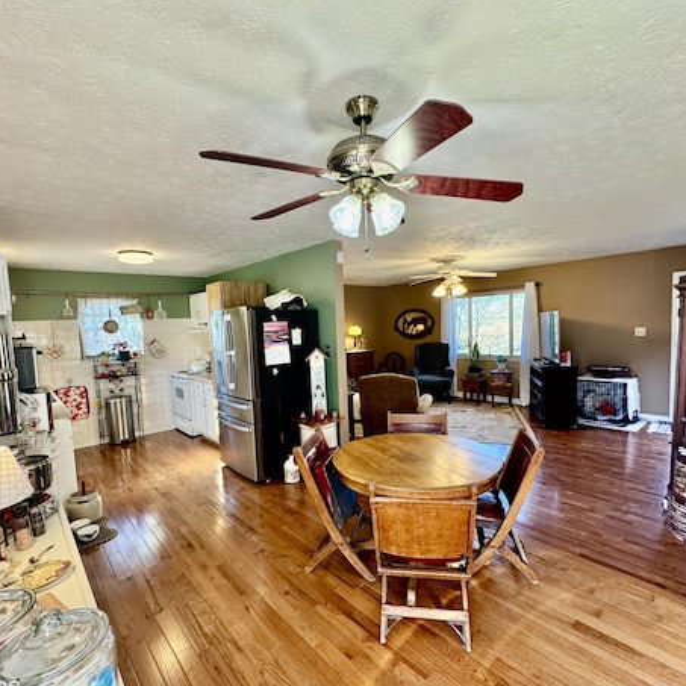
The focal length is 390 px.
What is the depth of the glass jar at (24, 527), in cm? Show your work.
Endpoints: (20, 503), (25, 550)
Actual span ≈ 22.3 cm
Span in the image = √((25 - 20)² + (550 - 503)²) = 47 px
Distance from the camera = focal length · actual span / span in the image = 390 · 22.3 / 47 = 185.0 cm
